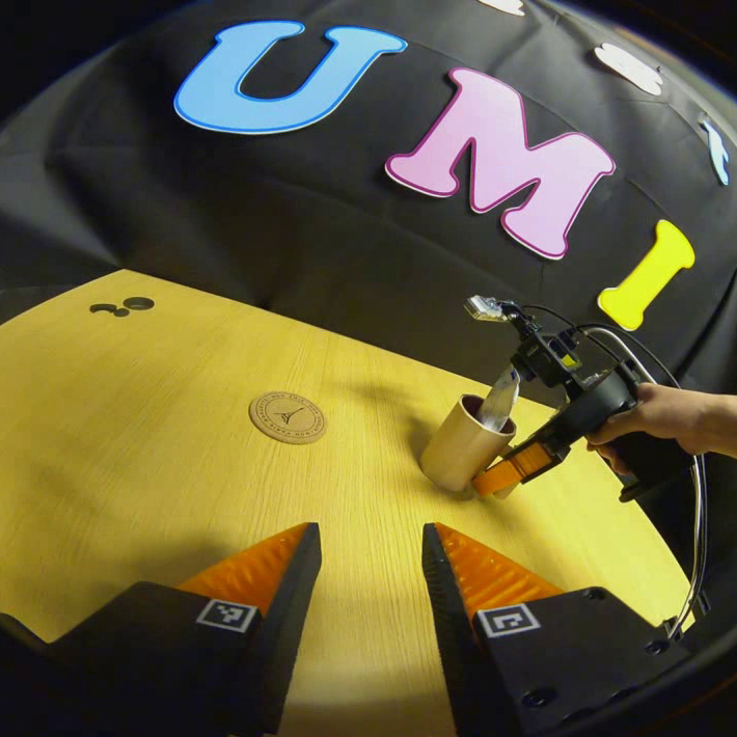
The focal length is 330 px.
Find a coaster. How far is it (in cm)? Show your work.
Pixel: (288, 416)
Opposite edges: (250, 405), (325, 430)
Span in the image = √((325 - 250)² + (430 - 405)²) = 79 px
Actual span ≈ 9.3 cm
Distance from the camera = focal length · actual span / span in the image = 330 · 9.3 / 79 = 38.8 cm
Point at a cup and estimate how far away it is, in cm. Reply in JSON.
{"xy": [462, 454], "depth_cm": 35.0}
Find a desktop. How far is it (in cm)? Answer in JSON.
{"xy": [131, 456], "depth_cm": 21.2}
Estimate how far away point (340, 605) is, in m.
0.181
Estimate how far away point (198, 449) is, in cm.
26.2
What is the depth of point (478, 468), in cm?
35.5
